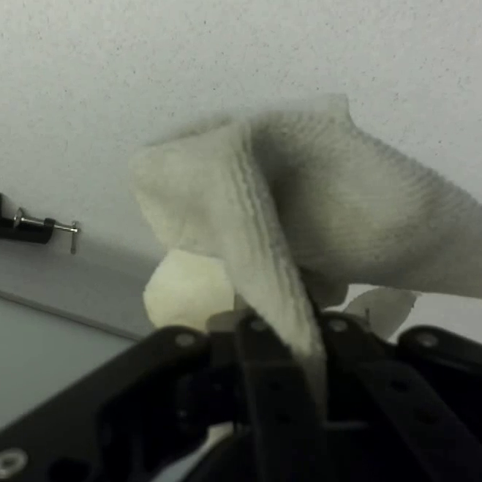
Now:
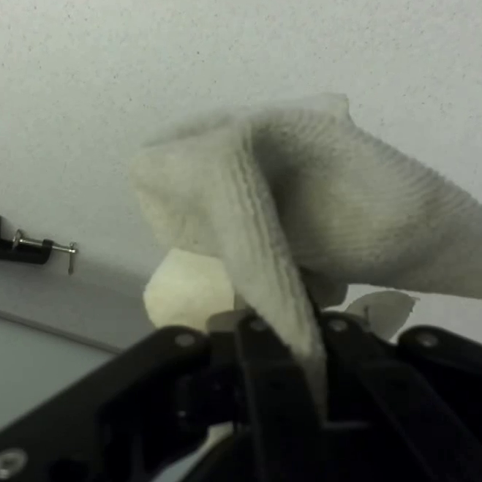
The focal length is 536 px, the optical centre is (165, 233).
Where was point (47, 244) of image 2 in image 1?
[49, 223]
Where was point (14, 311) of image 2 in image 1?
[16, 290]
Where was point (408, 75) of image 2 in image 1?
[425, 47]
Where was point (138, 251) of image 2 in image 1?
[142, 230]
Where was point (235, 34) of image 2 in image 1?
[243, 2]
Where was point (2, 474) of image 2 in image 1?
on the gripper
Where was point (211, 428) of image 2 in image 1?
on the gripper
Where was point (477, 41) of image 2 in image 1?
out of view
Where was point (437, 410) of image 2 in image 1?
on the gripper
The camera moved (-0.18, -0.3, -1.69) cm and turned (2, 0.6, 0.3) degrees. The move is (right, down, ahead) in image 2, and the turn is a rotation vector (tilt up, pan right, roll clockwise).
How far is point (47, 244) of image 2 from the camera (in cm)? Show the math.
Same point in image 1: (49, 223)
Lens distortion: small
With the camera's turn undone = (49, 223) rotated by (-2, -0.6, -0.3) degrees = (43, 242)
Parallax in x = 43 - 47 = -4 px, too small to triangulate
Depth ≈ 72.7 cm
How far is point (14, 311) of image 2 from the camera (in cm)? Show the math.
Same point in image 1: (16, 290)
Lens distortion: small
With the camera's turn undone = (16, 290) rotated by (-2, -0.6, -0.3) degrees = (10, 310)
Parallax in x = 10 - 14 = -4 px, too small to triangulate
Depth ≈ 70.2 cm
